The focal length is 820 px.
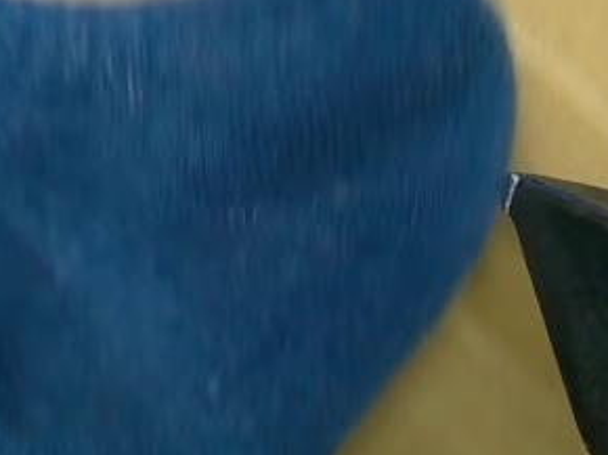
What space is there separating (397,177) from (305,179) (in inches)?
0.51

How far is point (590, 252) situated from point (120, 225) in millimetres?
61

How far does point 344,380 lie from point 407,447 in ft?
0.042

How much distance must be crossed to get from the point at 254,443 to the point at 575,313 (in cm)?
4.6

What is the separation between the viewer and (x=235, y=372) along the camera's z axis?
0.117 m

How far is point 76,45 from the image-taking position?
0.121m

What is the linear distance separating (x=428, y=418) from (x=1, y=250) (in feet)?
0.215

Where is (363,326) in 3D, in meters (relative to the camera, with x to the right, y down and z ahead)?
(0.008, 0.013, 0.119)

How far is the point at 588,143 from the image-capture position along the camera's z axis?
135 millimetres

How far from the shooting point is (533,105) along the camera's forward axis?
13.3 centimetres

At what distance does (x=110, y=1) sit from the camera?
12.3 cm

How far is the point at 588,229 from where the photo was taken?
3.71 inches

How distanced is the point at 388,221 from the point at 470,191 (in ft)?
0.042

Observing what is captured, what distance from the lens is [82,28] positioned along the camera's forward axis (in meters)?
0.121

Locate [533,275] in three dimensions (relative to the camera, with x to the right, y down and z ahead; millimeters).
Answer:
(27, 5, 107)

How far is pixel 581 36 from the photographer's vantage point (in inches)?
5.36

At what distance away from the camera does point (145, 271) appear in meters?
0.116

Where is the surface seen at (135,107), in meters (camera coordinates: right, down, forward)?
(-0.025, -0.018, 0.119)
